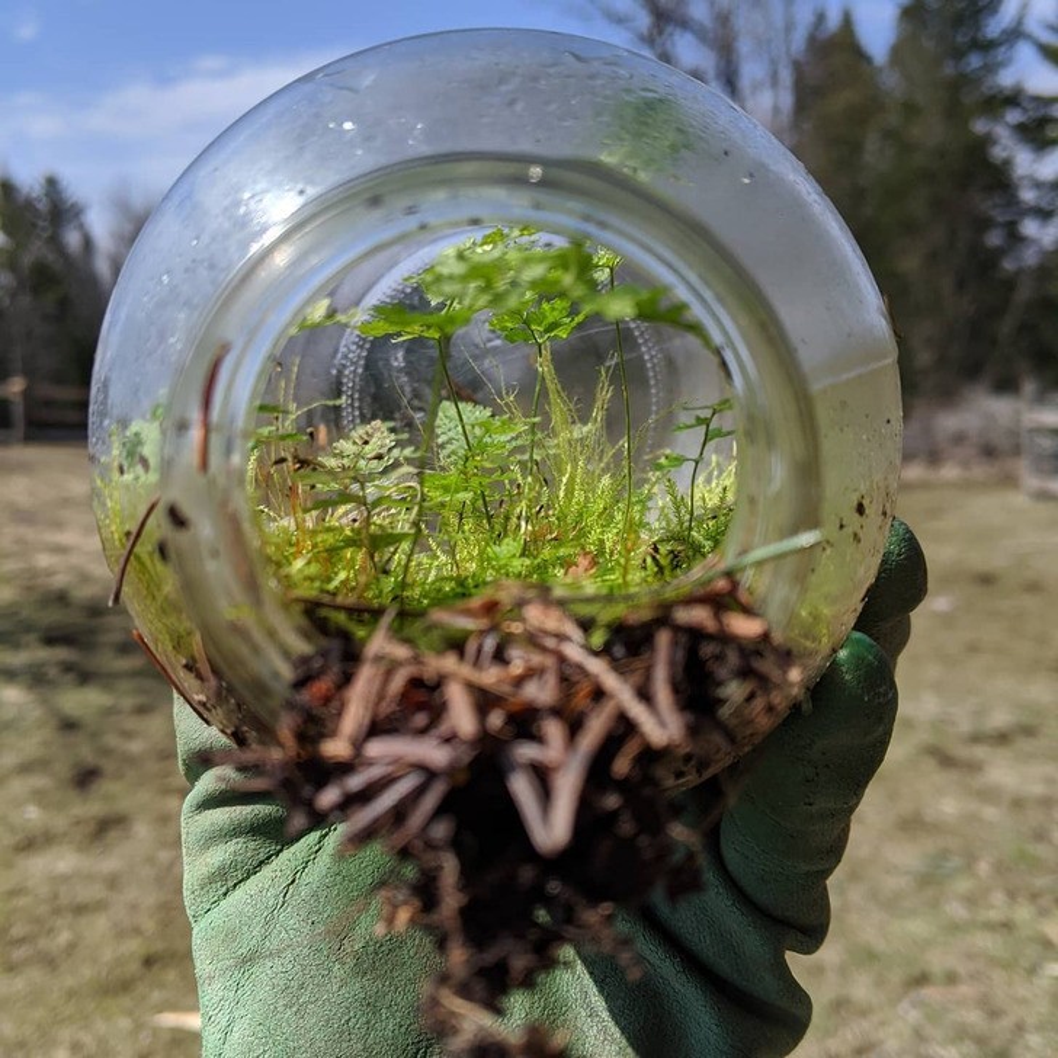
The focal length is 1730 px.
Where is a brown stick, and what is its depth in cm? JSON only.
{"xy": [579, 770], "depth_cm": 16.8}
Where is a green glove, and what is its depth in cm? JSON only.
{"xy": [688, 946], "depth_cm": 27.9}
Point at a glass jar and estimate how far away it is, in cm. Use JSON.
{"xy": [410, 205], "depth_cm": 19.8}
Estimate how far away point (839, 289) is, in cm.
21.8
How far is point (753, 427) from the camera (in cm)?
20.2
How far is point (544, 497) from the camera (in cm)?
23.9
